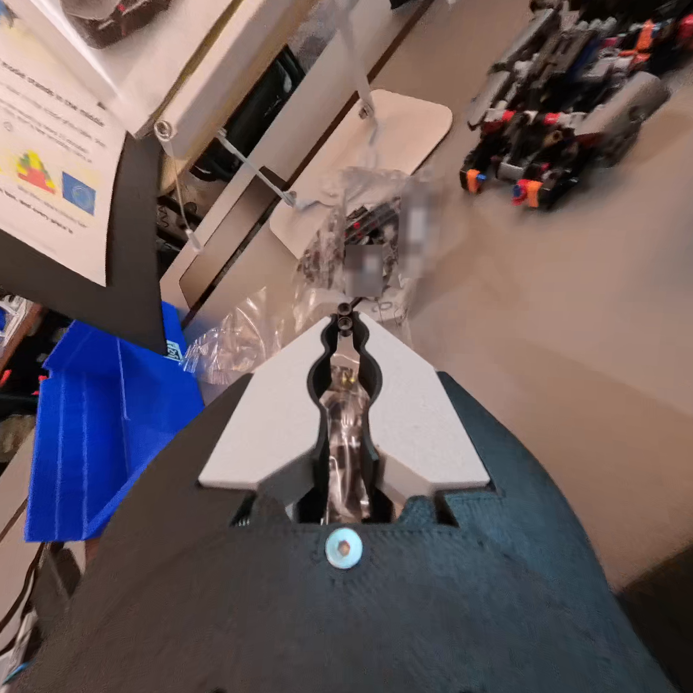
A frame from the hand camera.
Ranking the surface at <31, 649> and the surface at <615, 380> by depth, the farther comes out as the surface at <31, 649>.
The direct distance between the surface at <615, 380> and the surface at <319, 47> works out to 108.8 in.
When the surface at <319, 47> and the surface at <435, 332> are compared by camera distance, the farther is the surface at <319, 47>.
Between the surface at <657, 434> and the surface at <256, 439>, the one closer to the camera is the surface at <256, 439>.
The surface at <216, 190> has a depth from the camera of 85.6 in.
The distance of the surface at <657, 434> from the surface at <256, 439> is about 8.7 in.
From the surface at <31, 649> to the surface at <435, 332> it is 23.7 in.
